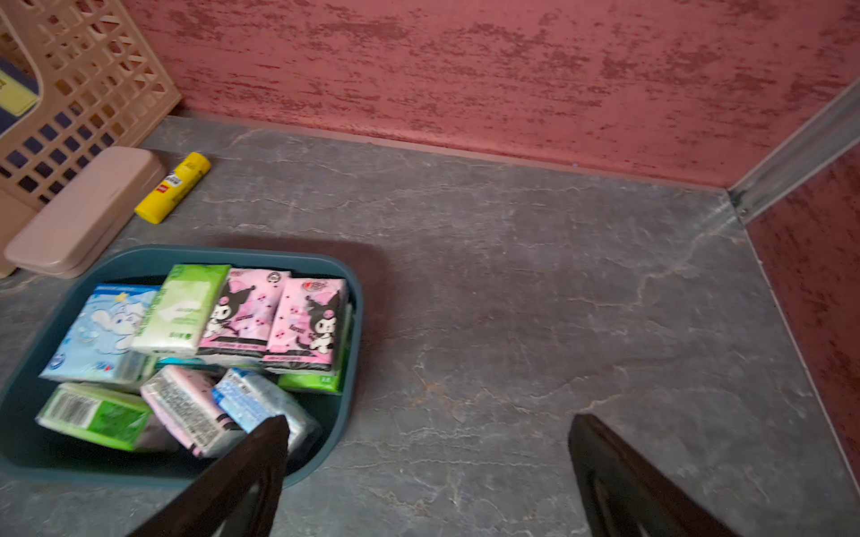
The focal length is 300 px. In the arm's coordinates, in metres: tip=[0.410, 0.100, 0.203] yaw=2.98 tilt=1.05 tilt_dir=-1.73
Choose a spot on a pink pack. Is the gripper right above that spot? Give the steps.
Pink pack: pixel (303, 338)
Spot straight below the gripper: (425, 461)
Error right in the image ≈ -0.098 m
Error up in the image ≈ 0.073 m
Image right, in the arm's axes = (cos(yaw), sin(yaw)) = (cos(2.98), sin(2.98)) = (-0.987, 0.161)
Image up, in the arm's axes = (-sin(yaw), cos(yaw)) = (-0.161, -0.987)
Move = error right × image right + error up × image up = -0.098 × (-0.987, 0.161) + 0.073 × (-0.161, -0.987) = (0.085, -0.088) m
Goal = tip + move = (0.410, 0.100) + (0.085, -0.088) = (0.495, 0.012) m
Distance to move = √(0.085² + (-0.088)²) = 0.122 m
Lined up (within 0.02 m)? 0.122 ≥ 0.02, so no
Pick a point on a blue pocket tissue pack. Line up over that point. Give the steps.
Blue pocket tissue pack: pixel (94, 356)
Spot straight below the gripper: (425, 461)
Error right in the image ≈ -0.253 m
Error up in the image ≈ 0.057 m
Image right, in the arm's axes = (cos(yaw), sin(yaw)) = (cos(2.98), sin(2.98)) = (-0.987, 0.161)
Image up, in the arm's axes = (-sin(yaw), cos(yaw)) = (-0.161, -0.987)
Move = error right × image right + error up × image up = -0.253 × (-0.987, 0.161) + 0.057 × (-0.161, -0.987) = (0.241, -0.097) m
Goal = tip + move = (0.410, 0.100) + (0.241, -0.097) = (0.651, 0.003) m
Distance to move = √(0.241² + (-0.097)²) = 0.260 m
Lined up before the move (within 0.02 m)? 0.260 ≥ 0.02, so no
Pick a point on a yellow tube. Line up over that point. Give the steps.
Yellow tube: pixel (156, 206)
Spot straight below the gripper: (425, 461)
Error right in the image ≈ -0.317 m
Error up in the image ≈ 0.231 m
Image right, in the arm's axes = (cos(yaw), sin(yaw)) = (cos(2.98), sin(2.98)) = (-0.987, 0.161)
Image up, in the arm's axes = (-sin(yaw), cos(yaw)) = (-0.161, -0.987)
Move = error right × image right + error up × image up = -0.317 × (-0.987, 0.161) + 0.231 × (-0.161, -0.987) = (0.276, -0.279) m
Goal = tip + move = (0.410, 0.100) + (0.276, -0.279) = (0.686, -0.179) m
Distance to move = √(0.276² + (-0.279)²) = 0.392 m
Lined up before the move (within 0.02 m)? 0.392 ≥ 0.02, so no
